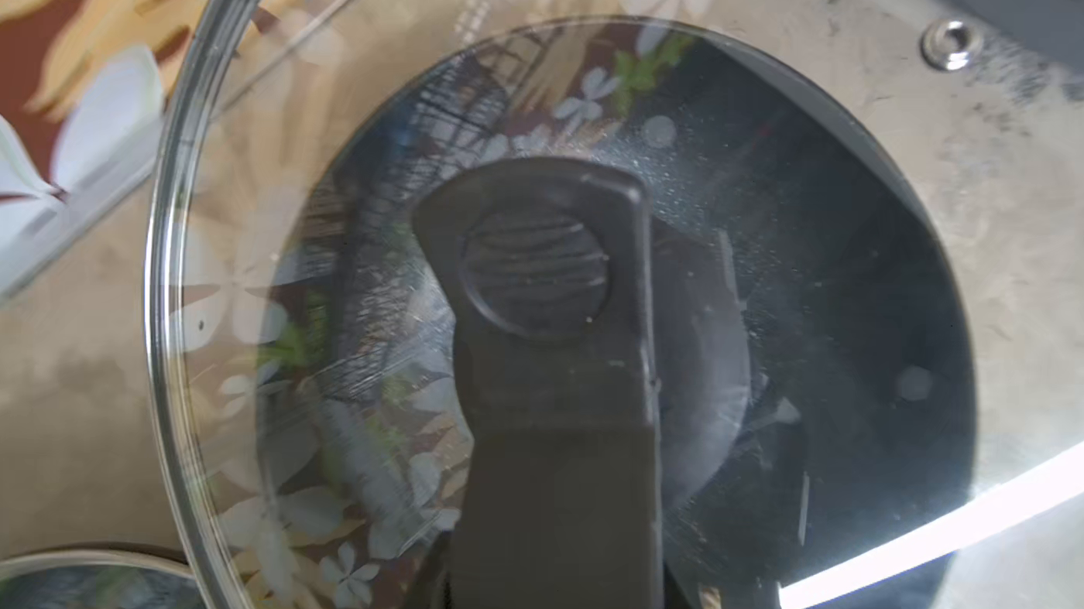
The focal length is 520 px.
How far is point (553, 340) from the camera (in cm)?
8.0
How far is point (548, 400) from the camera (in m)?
0.08
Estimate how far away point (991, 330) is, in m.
0.31
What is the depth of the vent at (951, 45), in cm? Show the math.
True size: about 3.9 cm
Edge pixels: (920, 45), (981, 45)
Apparent size = 981 - 920 = 61 px
Depth = focal length * true size / apparent size = 520 * 3.9 / 61 = 33.2 cm
